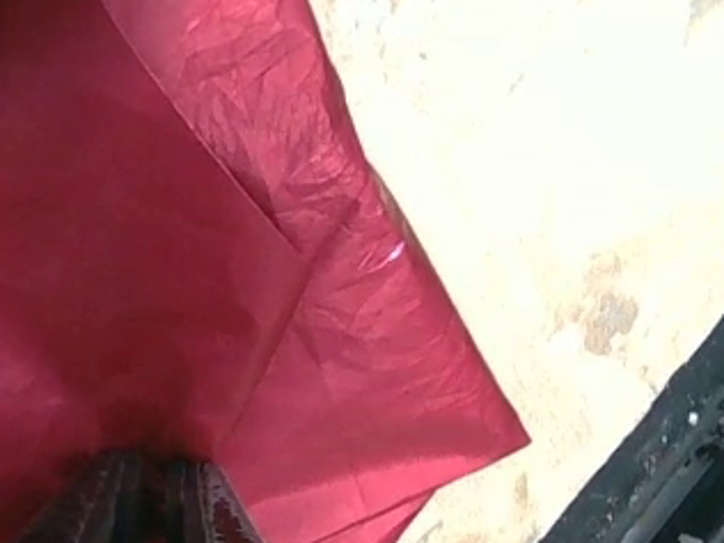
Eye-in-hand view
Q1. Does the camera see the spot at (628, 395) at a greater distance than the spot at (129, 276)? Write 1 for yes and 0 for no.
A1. 1

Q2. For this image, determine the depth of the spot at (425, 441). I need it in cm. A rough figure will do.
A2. 17

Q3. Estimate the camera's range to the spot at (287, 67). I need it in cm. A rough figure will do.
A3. 14

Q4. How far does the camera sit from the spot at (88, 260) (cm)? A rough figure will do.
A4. 13

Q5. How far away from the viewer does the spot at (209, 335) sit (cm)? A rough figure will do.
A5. 14

